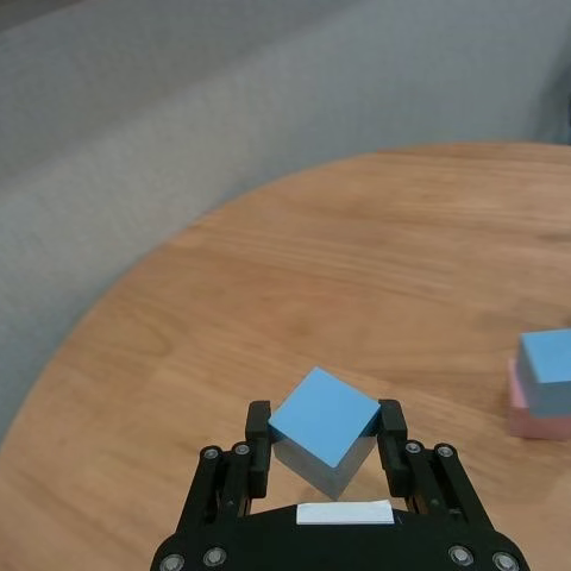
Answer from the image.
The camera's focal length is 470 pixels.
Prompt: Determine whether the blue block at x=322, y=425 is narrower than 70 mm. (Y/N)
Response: Y

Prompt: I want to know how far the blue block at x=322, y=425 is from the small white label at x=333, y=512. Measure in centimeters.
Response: ~4.3 cm

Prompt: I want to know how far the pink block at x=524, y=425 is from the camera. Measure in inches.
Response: It's roughly 9.5 in from the lens.

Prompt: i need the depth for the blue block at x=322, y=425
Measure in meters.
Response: 0.160 m from the camera.

